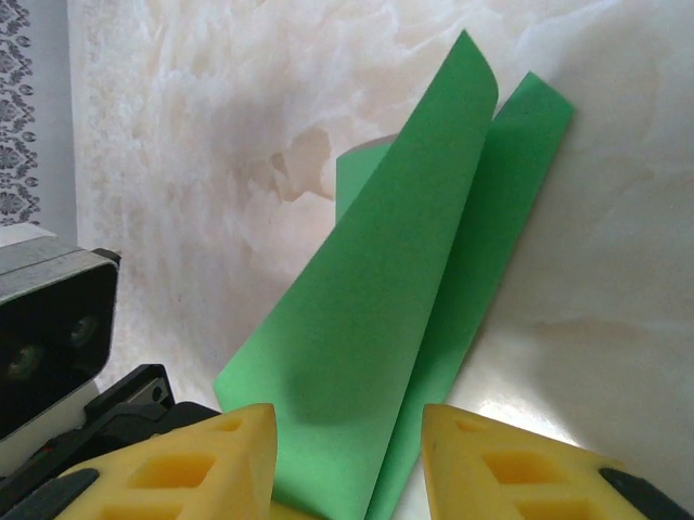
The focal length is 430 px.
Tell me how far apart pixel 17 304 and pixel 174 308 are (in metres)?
0.189

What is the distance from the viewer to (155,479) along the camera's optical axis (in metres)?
0.069

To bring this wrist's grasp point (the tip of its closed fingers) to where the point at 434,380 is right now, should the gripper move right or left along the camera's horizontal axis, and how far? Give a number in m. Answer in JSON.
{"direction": "right", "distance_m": 0.023}

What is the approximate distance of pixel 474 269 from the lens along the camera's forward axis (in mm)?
106

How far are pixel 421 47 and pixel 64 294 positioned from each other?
119 mm

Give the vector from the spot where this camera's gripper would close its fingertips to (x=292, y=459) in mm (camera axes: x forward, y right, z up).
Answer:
(16, -15, -15)

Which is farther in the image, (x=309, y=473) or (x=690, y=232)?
(x=309, y=473)

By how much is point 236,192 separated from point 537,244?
15.0cm

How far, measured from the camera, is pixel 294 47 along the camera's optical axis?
0.163 m

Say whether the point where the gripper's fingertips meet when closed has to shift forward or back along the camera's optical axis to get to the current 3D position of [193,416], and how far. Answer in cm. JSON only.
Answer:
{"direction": "forward", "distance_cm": 5.4}

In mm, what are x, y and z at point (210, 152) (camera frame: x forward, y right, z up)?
(227, -73, 60)

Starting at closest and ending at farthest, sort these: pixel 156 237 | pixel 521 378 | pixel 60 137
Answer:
pixel 521 378 → pixel 156 237 → pixel 60 137

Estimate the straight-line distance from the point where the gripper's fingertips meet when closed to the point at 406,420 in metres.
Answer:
0.035

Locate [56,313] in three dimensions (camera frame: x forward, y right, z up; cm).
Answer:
(11.4, -7.9, -1.3)

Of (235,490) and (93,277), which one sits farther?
(93,277)

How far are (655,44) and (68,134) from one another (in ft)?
2.225

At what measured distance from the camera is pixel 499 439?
0.073 m

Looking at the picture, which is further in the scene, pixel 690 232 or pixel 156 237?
pixel 156 237

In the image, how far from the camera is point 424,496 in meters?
0.127

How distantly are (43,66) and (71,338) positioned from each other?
60.2 centimetres

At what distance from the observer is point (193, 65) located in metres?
0.237

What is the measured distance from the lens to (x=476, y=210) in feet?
0.340

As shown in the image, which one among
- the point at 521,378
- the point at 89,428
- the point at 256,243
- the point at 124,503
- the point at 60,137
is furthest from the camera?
the point at 60,137

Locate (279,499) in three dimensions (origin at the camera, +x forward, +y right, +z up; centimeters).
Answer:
(12.1, -1.9, -6.8)

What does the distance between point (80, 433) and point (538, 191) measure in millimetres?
159

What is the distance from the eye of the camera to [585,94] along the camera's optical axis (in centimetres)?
8.7

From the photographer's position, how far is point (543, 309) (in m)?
0.097
